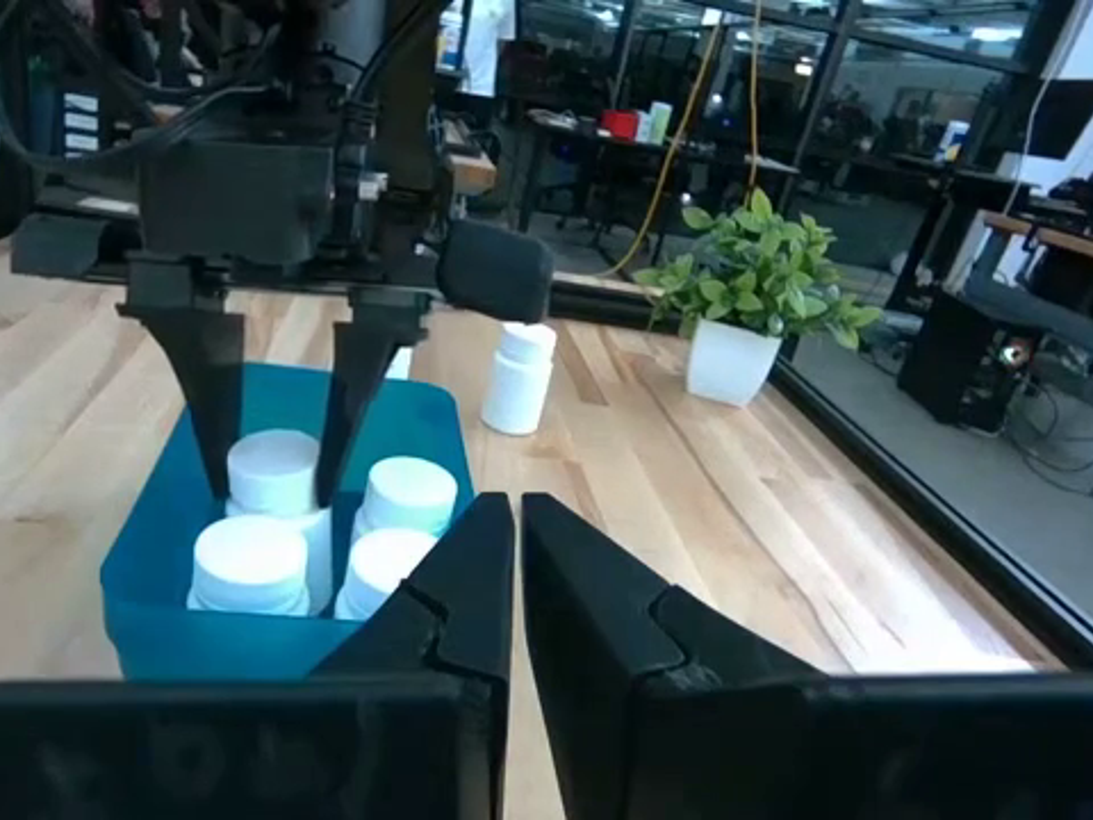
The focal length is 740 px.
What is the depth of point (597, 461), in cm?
48.9
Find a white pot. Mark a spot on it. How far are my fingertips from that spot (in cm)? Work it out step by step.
Where the fingertips would meet: pixel (532, 534), depth ≈ 10.9 cm
White pot: pixel (729, 363), depth ≈ 59.1 cm
Forward = object depth − fingertip depth = 59.1 − 10.9 = 48.2 cm
Right of the fingertips ≈ 20.5 cm
Down from the fingertips ≈ -5.4 cm
Distance = √(forward² + right² + down²) = √(48.2² + 20.5² + (-5.4)²) = 52.7 cm
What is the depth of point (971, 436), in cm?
305.3
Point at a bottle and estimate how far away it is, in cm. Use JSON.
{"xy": [518, 390], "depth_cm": 48.8}
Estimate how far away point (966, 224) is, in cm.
349.9
